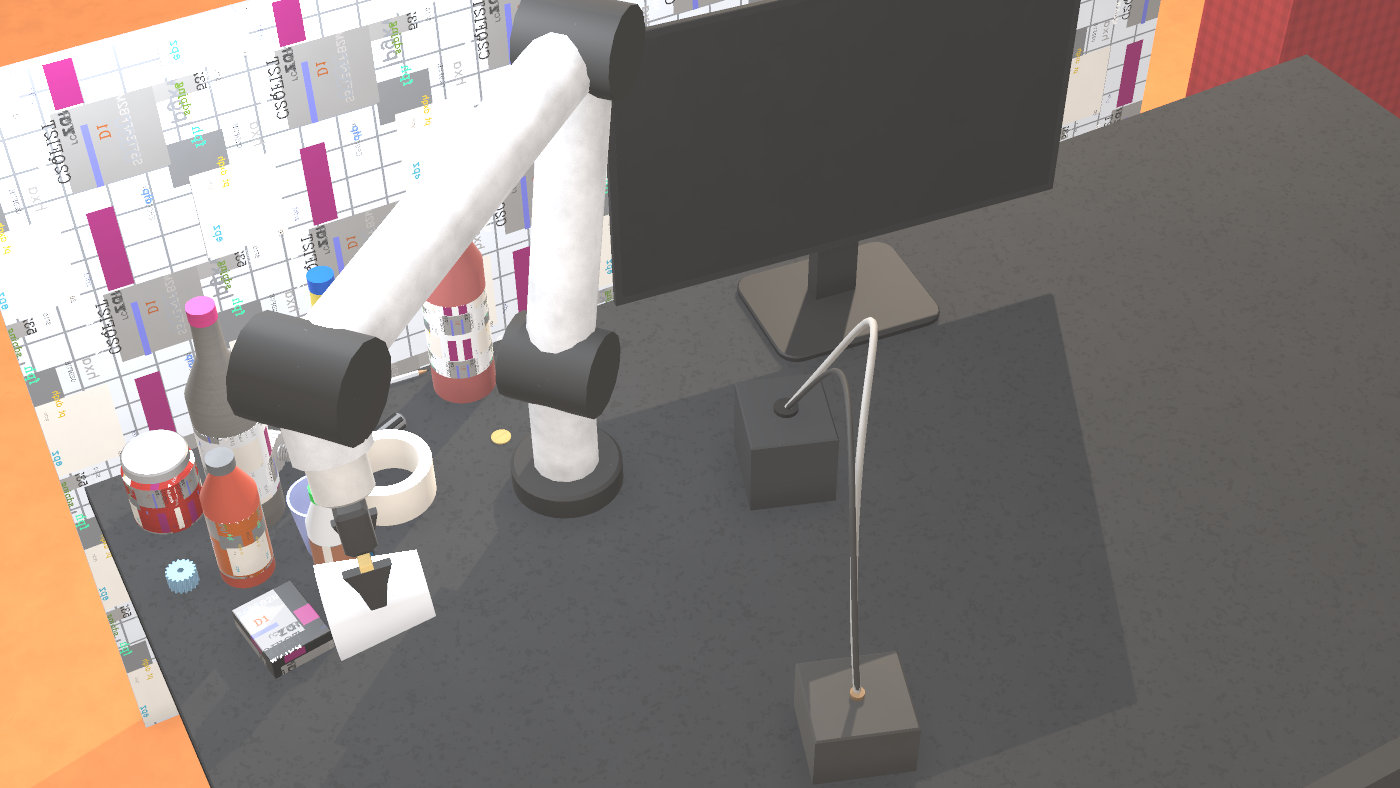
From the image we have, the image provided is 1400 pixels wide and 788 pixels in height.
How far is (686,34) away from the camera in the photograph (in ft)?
6.511

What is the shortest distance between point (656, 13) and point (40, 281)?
87.8 cm

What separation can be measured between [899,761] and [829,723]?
0.279 ft

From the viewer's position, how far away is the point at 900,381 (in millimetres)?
2239

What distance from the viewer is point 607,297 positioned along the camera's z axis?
282.0 centimetres

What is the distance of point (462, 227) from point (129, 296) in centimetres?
89.3

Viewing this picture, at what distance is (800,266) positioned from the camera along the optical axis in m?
2.384

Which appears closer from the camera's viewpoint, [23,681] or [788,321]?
[788,321]

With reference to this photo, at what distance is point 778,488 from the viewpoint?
2.065 m

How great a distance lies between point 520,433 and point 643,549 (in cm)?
23.6

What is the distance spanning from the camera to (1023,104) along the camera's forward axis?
224.3 centimetres

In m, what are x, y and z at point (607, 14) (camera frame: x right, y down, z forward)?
(-0.089, -0.364, 1.786)

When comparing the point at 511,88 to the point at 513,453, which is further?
the point at 513,453

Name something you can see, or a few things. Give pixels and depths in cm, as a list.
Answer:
- coin (501, 436): 217.3 cm

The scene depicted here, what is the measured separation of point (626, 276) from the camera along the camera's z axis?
2173 millimetres

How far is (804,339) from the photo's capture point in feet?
7.483

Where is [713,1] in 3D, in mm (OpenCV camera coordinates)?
(19, -542, 2572)

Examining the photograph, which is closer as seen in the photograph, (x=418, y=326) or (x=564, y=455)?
(x=564, y=455)
